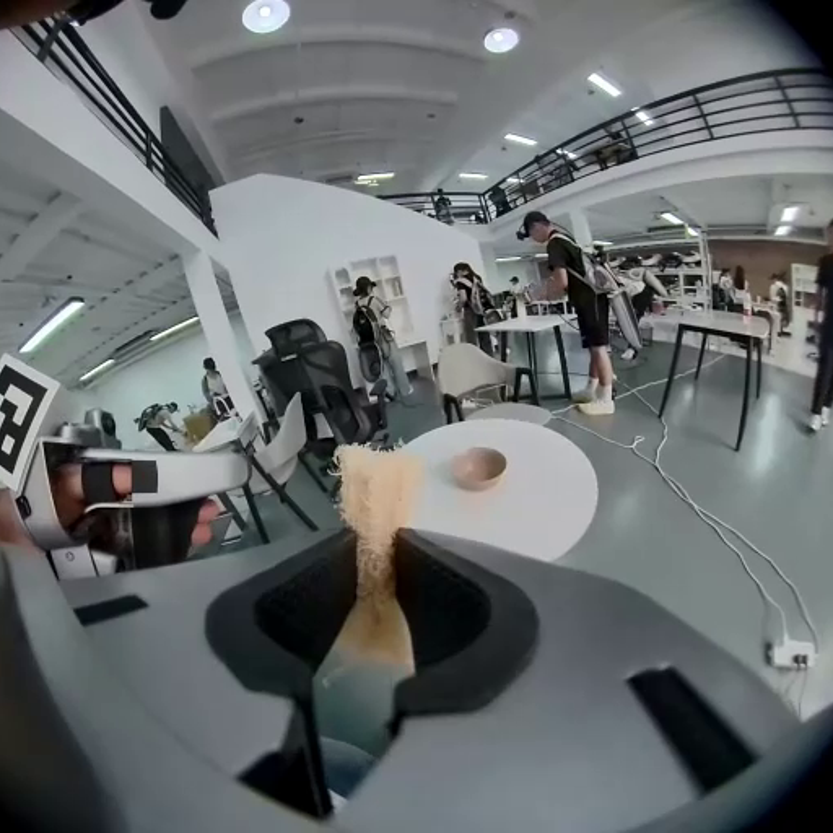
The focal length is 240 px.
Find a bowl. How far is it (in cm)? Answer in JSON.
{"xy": [477, 471], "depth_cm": 53.1}
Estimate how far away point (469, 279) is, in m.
3.150
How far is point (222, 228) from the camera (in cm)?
265.7
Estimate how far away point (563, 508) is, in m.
0.375
